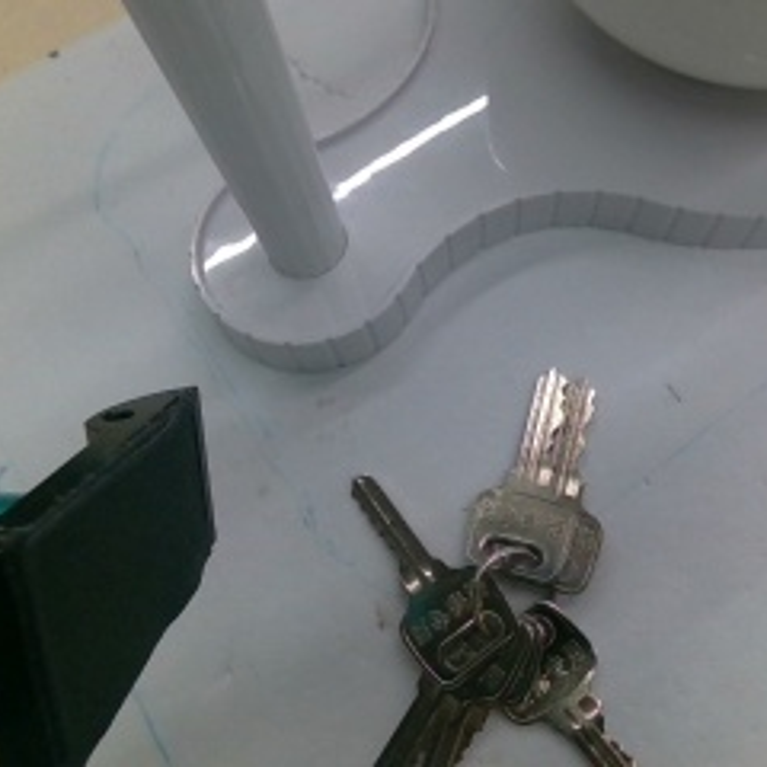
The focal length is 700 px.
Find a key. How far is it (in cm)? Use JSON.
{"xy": [528, 512], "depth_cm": 16.4}
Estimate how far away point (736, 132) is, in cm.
18.2
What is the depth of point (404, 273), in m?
0.17
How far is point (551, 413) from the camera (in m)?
0.17
